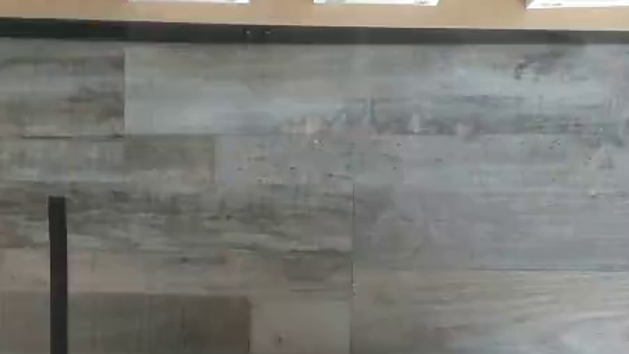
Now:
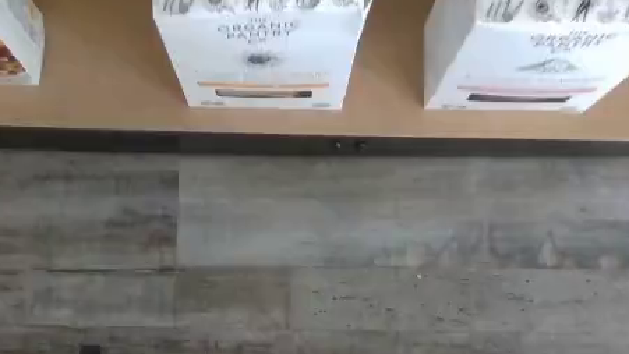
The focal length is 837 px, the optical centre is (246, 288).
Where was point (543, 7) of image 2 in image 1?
out of view
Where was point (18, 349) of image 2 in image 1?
[0, 199]
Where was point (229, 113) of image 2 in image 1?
[160, 5]
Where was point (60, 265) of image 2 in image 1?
[31, 133]
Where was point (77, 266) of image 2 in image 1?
[44, 134]
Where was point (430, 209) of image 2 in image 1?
[325, 87]
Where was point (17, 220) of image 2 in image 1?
out of view
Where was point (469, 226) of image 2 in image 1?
[355, 101]
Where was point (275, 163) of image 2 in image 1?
[202, 50]
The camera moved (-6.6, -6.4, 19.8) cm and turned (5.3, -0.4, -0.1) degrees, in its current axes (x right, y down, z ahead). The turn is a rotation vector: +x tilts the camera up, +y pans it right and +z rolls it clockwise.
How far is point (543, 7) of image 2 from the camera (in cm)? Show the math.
In image 1: out of view, so can't triangulate
Depth by eye: about 46.9 cm
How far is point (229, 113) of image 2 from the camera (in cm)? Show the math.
In image 1: (160, 5)
Lens distortion: small
With the camera's turn undone = (160, 5) rotated by (-5.3, 0.4, 0.1) degrees = (168, 89)
Parallax in x = 168 - 229 = -61 px
Pixels from centre = 168 - 246 = -78 px
Depth = (focal length * move right - pixels from centre * move ahead) / parallax = (837 * (-6.6) - (-78) * 19.8) / (-61) = (-5524.2 - (-1544.4)) / (-61) = -3979.8 / (-61) = 65.2 cm
